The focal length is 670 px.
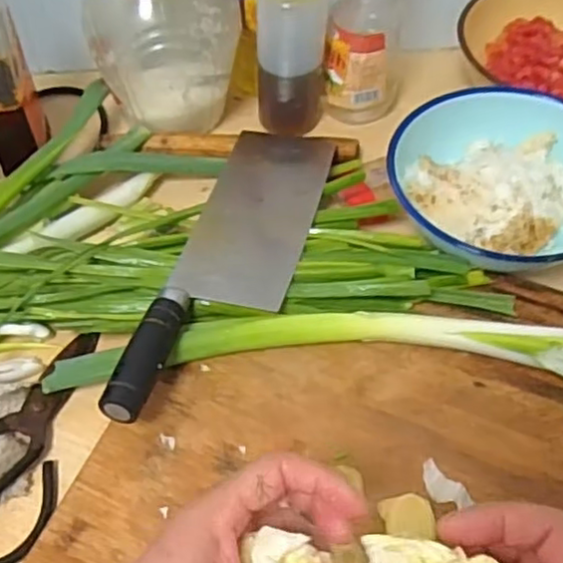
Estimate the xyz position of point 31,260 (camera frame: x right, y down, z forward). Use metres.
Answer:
(-0.189, -0.016, 0.497)

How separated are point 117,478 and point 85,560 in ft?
0.176

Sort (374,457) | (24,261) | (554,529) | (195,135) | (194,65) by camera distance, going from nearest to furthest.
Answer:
1. (554,529)
2. (374,457)
3. (24,261)
4. (194,65)
5. (195,135)

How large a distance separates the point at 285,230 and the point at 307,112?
0.157 metres

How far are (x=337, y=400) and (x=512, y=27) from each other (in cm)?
39.0

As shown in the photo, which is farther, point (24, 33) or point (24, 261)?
point (24, 33)

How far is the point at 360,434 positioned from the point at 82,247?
0.821ft

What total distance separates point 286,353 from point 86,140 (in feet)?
0.966

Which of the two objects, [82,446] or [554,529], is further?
[82,446]

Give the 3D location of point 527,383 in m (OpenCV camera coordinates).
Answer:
(0.168, 0.071, 0.475)

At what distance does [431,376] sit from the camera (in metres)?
0.476

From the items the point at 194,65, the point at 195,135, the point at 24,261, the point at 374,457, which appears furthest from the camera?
the point at 195,135

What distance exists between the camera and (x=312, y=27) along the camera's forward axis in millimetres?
557

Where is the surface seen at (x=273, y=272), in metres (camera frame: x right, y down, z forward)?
(-0.006, -0.006, 0.492)

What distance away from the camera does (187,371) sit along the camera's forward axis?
47.6 cm

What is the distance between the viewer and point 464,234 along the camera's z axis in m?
0.529

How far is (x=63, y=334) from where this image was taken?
0.516 m

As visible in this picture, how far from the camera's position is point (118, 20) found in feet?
1.808

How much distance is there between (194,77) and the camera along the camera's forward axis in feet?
1.833

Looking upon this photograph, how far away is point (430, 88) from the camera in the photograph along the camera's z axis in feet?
2.170

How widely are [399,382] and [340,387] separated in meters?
0.041

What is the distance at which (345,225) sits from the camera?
1.791 feet

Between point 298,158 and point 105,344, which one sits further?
point 298,158
